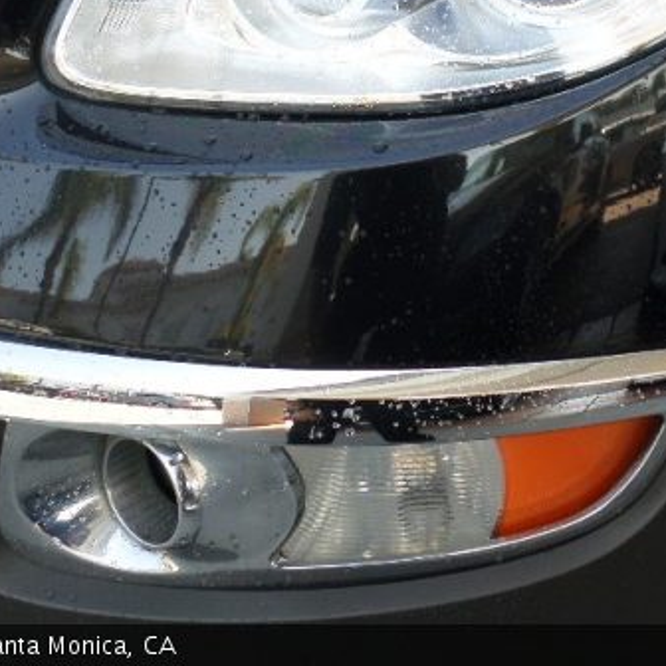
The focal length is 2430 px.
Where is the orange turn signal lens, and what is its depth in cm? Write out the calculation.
Location: (565, 470)
Edge pixels: (496, 526), (659, 423)
Apparent size = sqrt((659 - 496)**2 + (526 - 423)**2) = 193 px
Physical size ~ 10.9 cm
Distance = focal length * physical size / apparent size = 2430 * 10.9 / 193 = 137.2 cm
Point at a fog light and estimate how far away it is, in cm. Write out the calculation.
Location: (304, 500)
Edge pixels: (0, 512), (637, 476)
Apparent size = sqrt((637 - 0)**2 + (512 - 476)**2) = 638 px
Physical size ~ 36.1 cm
Distance = focal length * physical size / apparent size = 2430 * 36.1 / 638 = 137.5 cm
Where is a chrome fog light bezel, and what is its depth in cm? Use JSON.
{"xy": [298, 437], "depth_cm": 131.6}
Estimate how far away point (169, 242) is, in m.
1.309
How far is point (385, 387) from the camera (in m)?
1.311
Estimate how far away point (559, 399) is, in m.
1.336
